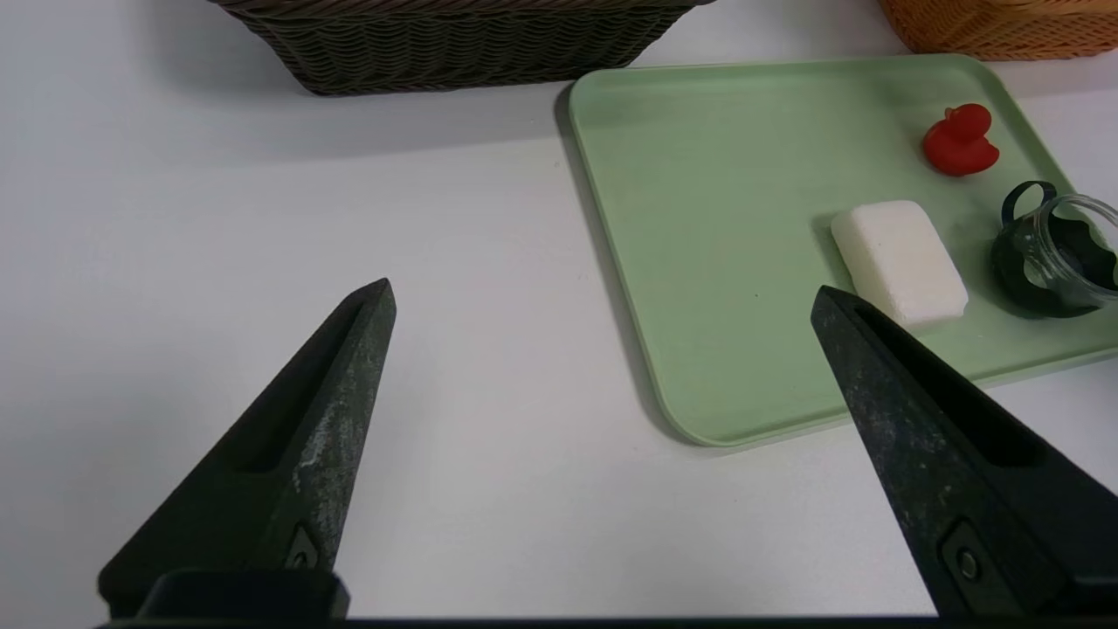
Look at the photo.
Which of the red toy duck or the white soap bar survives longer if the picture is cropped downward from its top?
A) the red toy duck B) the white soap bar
B
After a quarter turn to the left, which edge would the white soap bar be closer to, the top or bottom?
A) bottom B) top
B
